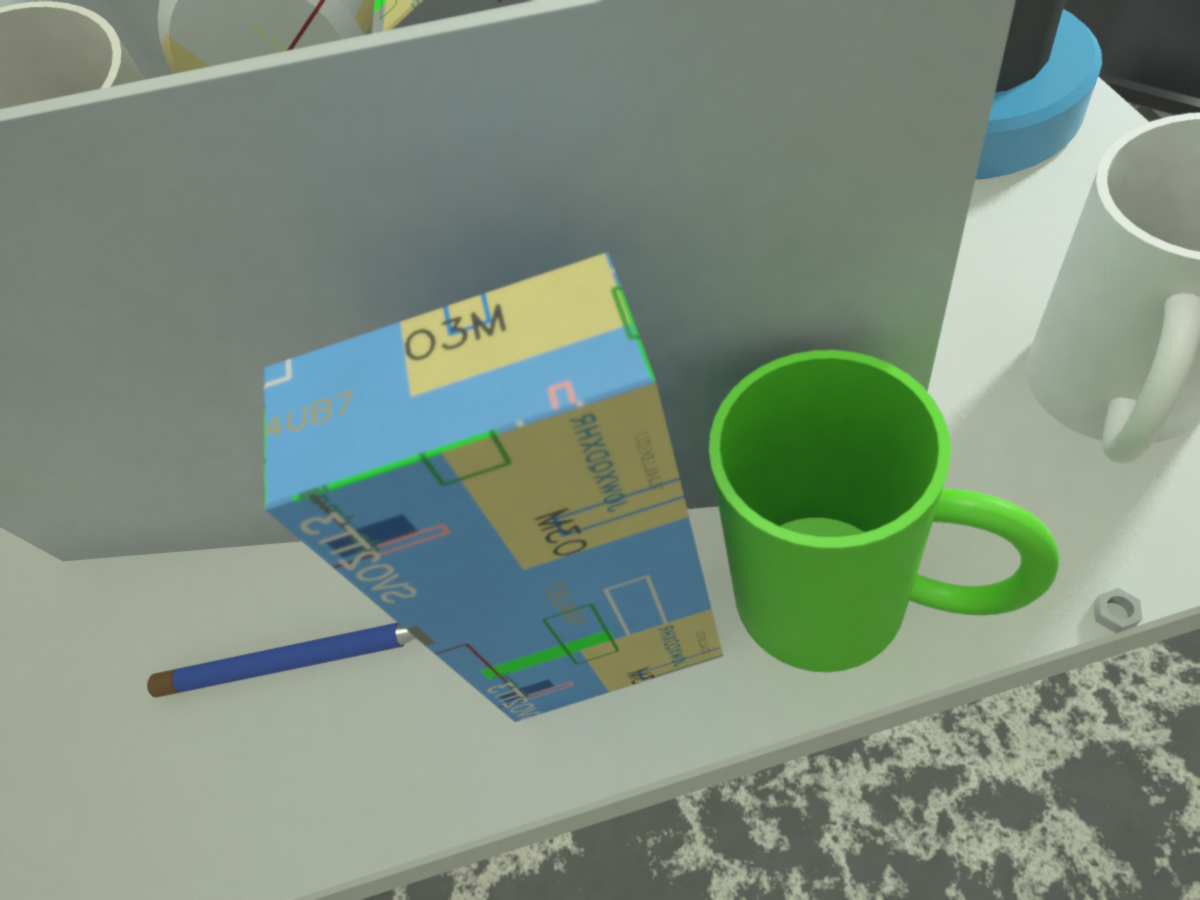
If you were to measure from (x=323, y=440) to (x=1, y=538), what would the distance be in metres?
0.356

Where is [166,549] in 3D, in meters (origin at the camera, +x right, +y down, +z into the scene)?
(-0.208, 0.048, 0.389)

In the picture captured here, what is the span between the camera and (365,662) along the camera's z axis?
340 millimetres

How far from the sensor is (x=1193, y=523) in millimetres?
301

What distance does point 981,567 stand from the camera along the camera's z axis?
1.011ft

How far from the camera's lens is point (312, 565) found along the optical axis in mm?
371

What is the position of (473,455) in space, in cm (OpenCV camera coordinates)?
(-2.6, 0.1, 16.8)

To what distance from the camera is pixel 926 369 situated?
0.263 meters

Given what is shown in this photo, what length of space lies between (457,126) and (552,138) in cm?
2.2

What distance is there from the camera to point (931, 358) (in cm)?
25.8

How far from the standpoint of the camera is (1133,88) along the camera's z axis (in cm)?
105.0

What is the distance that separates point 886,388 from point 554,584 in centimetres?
11.3

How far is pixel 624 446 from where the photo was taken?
0.179 meters

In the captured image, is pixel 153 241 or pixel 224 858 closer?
pixel 153 241

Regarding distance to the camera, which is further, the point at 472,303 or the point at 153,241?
the point at 153,241

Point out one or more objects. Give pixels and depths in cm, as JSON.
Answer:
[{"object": "mug", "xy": [1129, 298], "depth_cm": 26.8}]

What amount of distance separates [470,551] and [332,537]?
3.4cm

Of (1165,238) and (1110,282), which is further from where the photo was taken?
(1165,238)
